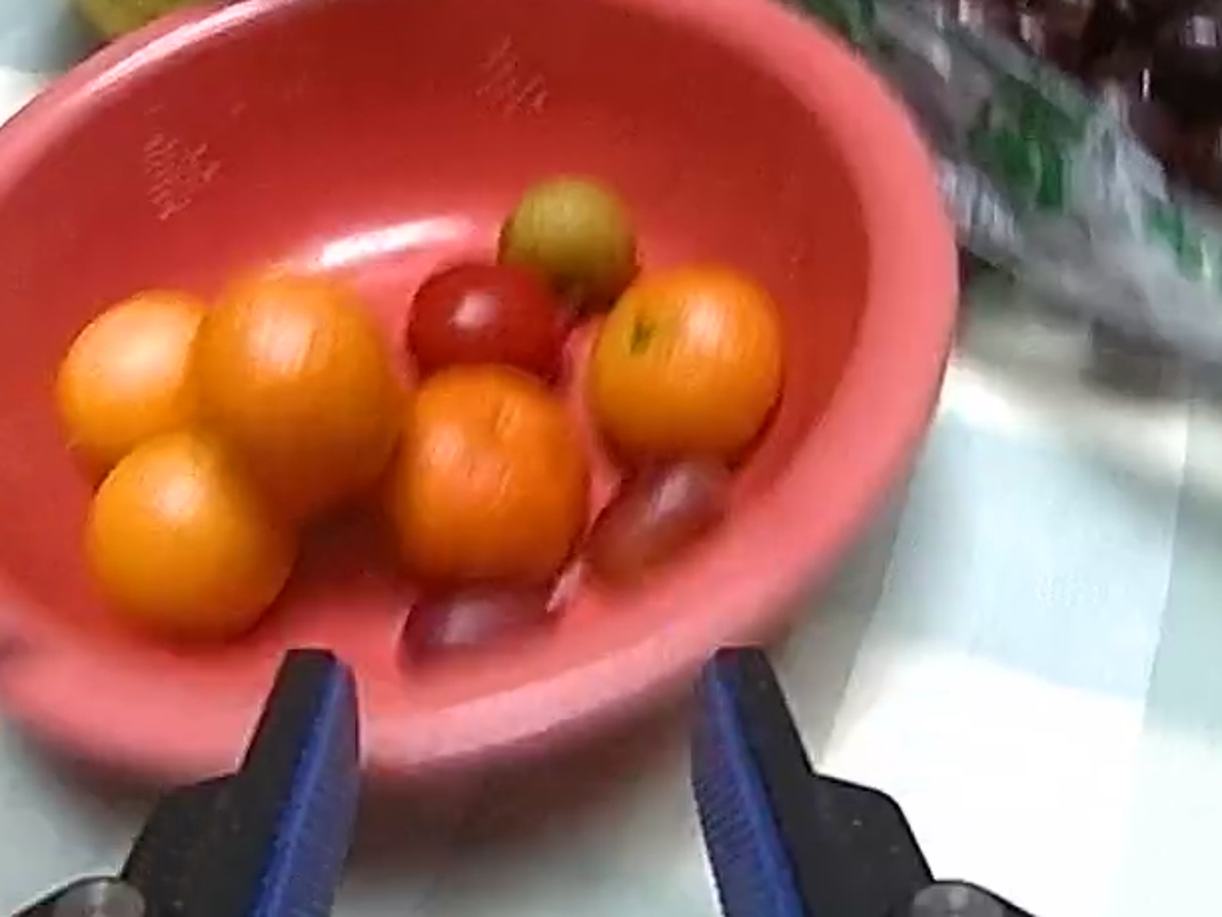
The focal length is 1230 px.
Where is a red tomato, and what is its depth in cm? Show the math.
Location: (476, 316)
Endpoints: (410, 316), (566, 323)
Apparent size = sqrt((566 - 410)**2 + (323 - 316)**2) = 156 px
Real size ~ 3.0 cm
Distance = focal length * real size / apparent size = 1230 * 3.0 / 156 = 23.7 cm
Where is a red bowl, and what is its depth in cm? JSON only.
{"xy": [366, 118], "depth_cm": 28.0}
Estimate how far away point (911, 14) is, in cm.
21.8
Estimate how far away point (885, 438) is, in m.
0.17
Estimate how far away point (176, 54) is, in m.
0.26
